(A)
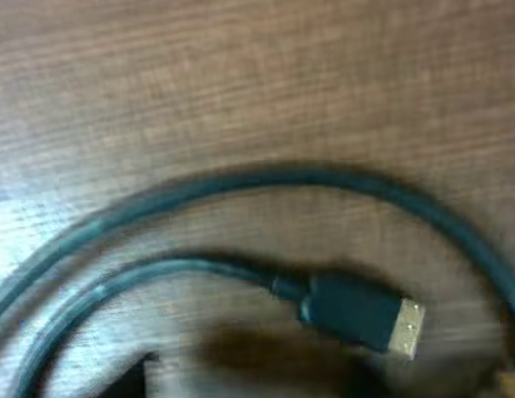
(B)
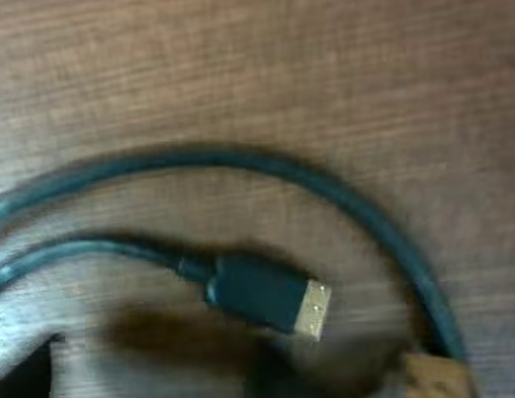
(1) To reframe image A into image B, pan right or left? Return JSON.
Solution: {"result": "right"}
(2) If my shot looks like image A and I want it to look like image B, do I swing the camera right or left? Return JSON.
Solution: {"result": "right"}
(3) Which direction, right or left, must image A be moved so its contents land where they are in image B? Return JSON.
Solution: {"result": "left"}
